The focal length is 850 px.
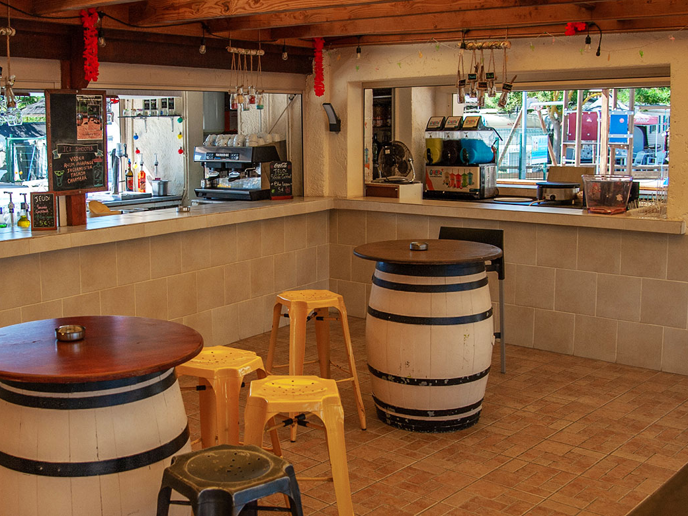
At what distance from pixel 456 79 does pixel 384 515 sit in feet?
12.9

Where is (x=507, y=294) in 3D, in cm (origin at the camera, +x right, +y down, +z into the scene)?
(118, 27, 640)

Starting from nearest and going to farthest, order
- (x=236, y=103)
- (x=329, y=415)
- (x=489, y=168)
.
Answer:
(x=329, y=415) < (x=236, y=103) < (x=489, y=168)

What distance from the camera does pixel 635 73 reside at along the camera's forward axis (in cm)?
582

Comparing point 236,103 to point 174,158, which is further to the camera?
point 174,158

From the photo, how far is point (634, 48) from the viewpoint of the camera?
5686mm

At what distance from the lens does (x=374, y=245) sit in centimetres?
479

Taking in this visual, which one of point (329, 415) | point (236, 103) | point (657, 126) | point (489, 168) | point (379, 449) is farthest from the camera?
point (657, 126)

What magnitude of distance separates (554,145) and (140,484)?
1015 centimetres

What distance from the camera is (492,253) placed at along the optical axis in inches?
177

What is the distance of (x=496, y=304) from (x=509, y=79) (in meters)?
1.65

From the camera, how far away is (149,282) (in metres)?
5.54

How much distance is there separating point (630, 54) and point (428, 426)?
285cm

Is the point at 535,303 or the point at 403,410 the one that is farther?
the point at 535,303

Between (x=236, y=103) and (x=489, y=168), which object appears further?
(x=489, y=168)

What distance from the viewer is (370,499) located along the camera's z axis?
372 cm

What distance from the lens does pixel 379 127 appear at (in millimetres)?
7680

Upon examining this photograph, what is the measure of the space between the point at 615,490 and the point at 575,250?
240 cm

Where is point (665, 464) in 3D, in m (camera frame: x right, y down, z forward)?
(1.50, 0.98, 4.21)

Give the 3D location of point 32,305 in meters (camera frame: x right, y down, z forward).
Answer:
(-1.79, 0.27, 4.75)

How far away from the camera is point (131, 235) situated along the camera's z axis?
204 inches

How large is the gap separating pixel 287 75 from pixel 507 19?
2130mm

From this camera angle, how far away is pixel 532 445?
4408mm
